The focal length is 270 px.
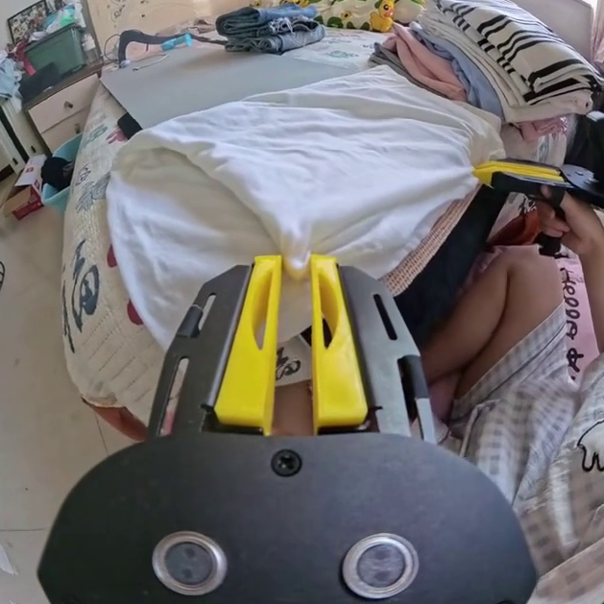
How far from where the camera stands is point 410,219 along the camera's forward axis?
0.212 metres

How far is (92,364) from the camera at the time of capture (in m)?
0.196

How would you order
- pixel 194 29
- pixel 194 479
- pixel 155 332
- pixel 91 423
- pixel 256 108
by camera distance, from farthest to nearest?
pixel 194 29 > pixel 91 423 > pixel 256 108 > pixel 155 332 > pixel 194 479

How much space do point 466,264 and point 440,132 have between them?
17.3 centimetres

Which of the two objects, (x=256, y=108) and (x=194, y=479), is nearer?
(x=194, y=479)

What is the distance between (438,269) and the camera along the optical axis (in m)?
0.234

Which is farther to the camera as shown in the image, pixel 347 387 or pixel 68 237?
pixel 68 237

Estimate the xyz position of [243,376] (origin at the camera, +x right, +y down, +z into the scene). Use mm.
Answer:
(-16, 21, 74)

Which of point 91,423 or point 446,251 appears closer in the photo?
point 446,251

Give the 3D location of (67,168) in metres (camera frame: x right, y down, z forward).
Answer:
(-0.895, -0.457, 0.689)

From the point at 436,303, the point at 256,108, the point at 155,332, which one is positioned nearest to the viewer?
the point at 155,332

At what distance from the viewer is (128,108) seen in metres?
0.396

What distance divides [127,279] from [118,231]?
0.185ft

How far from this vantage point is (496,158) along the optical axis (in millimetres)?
266

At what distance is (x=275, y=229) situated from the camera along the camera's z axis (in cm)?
17.8

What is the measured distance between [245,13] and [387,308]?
2.940 feet

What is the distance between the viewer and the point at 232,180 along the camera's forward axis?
19.6 cm

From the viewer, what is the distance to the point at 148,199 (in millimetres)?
227

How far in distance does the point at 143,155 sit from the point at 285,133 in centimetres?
17.7

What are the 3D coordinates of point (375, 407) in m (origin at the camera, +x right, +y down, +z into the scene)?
(0.019, 0.028, 0.068)

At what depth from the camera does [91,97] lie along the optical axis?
960 millimetres

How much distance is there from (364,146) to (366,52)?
2.069 ft

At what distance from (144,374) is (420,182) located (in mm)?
295
